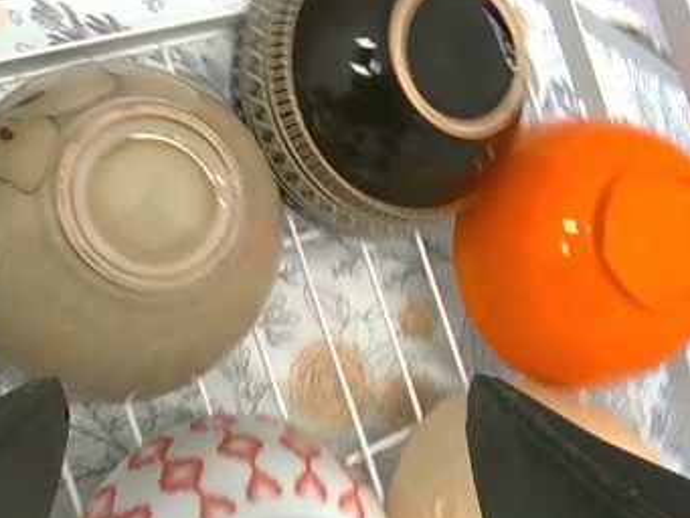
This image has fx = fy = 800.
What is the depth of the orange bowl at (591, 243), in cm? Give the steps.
Physical size ≈ 10.3 cm
Edges: (507, 363), (678, 147)
Size in the image = √((678 - 507)² + (363 - 147)²) = 275 px
Distance from the camera = focal length × physical size / size in the image = 800 × 10.3 / 275 = 30.0 cm
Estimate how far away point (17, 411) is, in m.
0.123
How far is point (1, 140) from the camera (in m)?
0.220
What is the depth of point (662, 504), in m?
0.086
